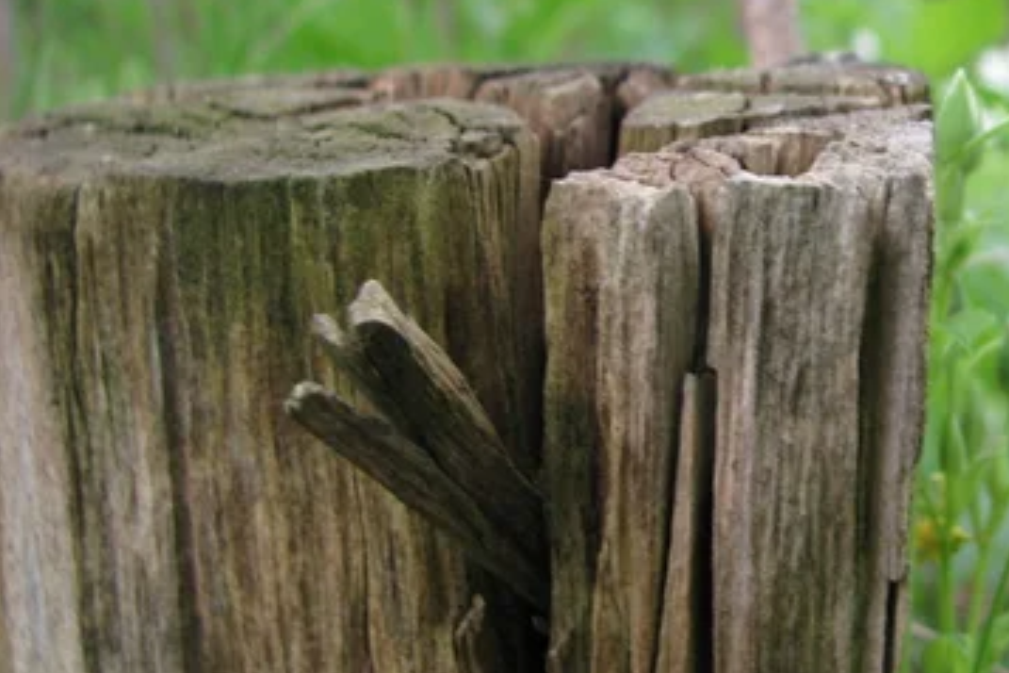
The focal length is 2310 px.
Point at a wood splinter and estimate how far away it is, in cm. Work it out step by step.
Pixel: (428, 439)
Endpoints: (323, 315), (549, 600)
Apparent span = sqrt((549 - 323)**2 + (600 - 315)**2) = 364 px
Actual span ~ 3.0 cm
Distance from the camera = focal length * actual span / apparent span = 2310 * 3.0 / 364 = 19.0 cm
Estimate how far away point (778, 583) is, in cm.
19.4
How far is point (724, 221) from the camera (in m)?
0.19
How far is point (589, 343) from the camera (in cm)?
20.0
